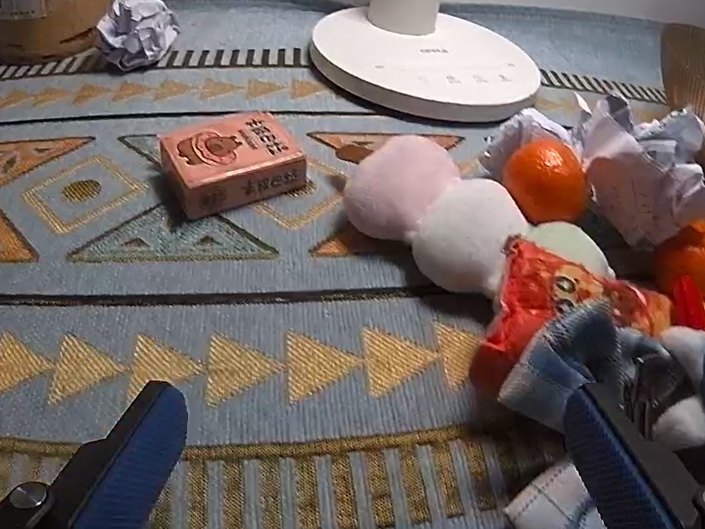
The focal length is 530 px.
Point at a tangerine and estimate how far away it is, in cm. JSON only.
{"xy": [545, 179], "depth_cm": 19.7}
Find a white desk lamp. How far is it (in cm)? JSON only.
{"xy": [402, 55], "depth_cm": 32.0}
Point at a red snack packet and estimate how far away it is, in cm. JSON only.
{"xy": [540, 283], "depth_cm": 15.4}
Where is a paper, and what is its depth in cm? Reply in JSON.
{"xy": [140, 27], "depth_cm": 27.7}
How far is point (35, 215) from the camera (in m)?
0.20
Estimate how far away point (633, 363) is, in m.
0.14
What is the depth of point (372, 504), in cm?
13.8
